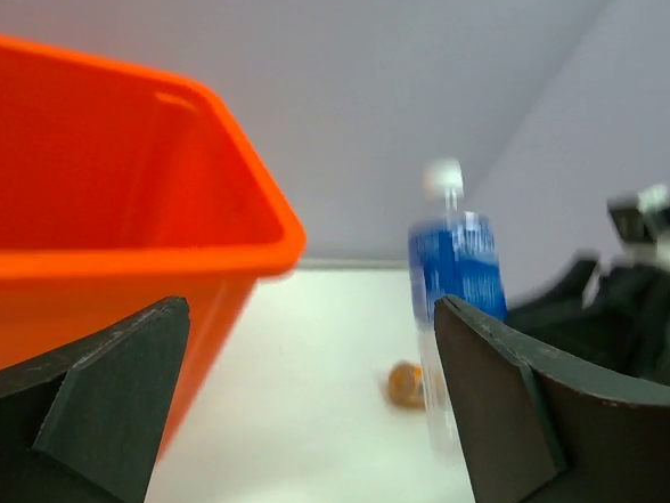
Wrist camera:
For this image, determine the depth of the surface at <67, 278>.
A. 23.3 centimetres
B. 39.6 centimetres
A.
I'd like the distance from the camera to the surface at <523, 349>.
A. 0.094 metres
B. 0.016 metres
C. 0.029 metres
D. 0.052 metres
A.
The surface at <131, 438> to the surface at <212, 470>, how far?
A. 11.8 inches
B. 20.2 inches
B.
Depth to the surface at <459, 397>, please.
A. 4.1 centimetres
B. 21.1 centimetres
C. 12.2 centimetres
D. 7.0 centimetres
C.
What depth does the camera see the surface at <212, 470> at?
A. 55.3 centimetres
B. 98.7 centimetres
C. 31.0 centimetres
A.
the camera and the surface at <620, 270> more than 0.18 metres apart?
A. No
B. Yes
B.
